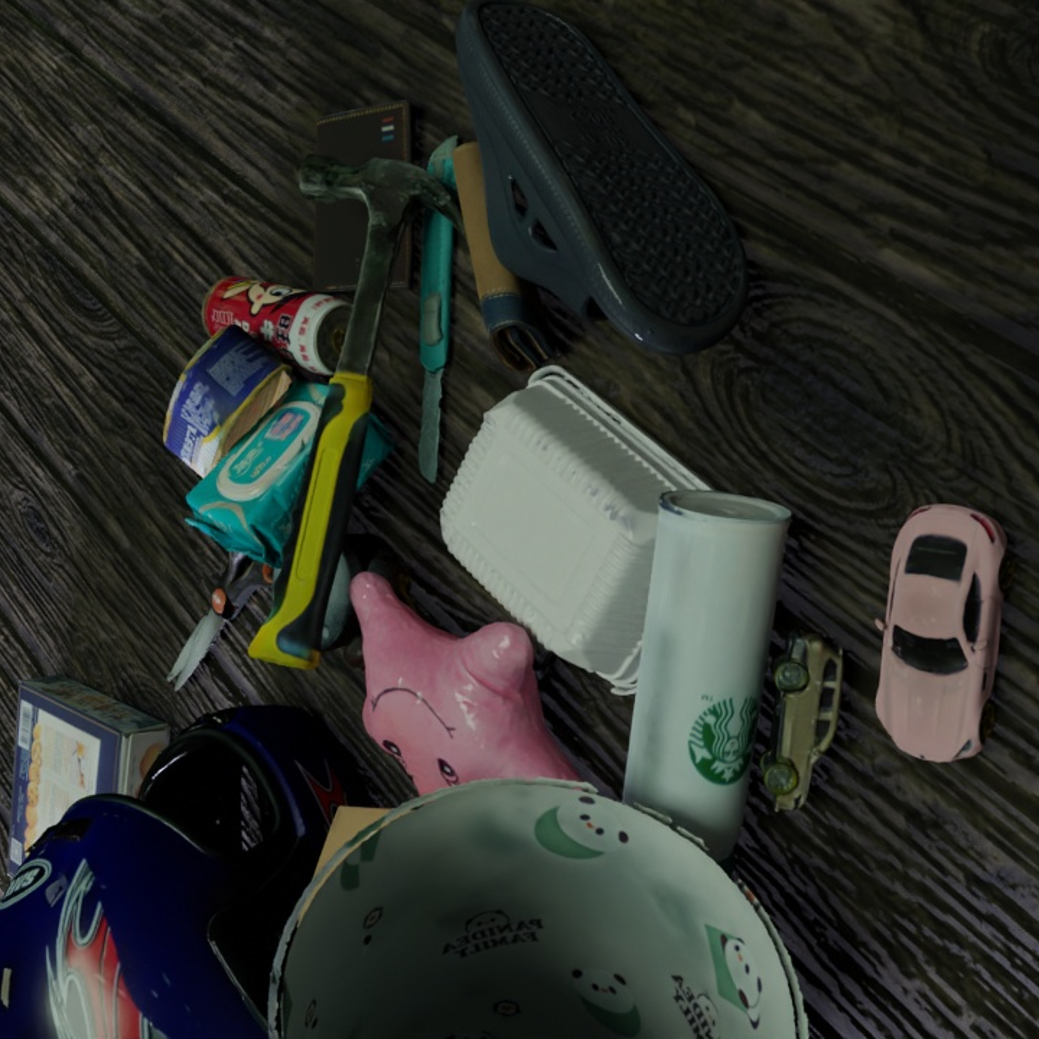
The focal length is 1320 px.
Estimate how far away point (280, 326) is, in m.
0.90
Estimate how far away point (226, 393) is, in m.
0.90
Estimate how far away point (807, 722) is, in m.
0.65
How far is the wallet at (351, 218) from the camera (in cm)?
90.0
